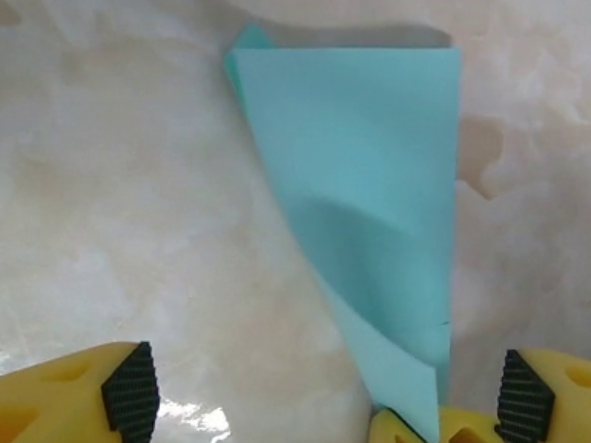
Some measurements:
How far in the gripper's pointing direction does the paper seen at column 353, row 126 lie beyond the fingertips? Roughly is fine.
10 cm
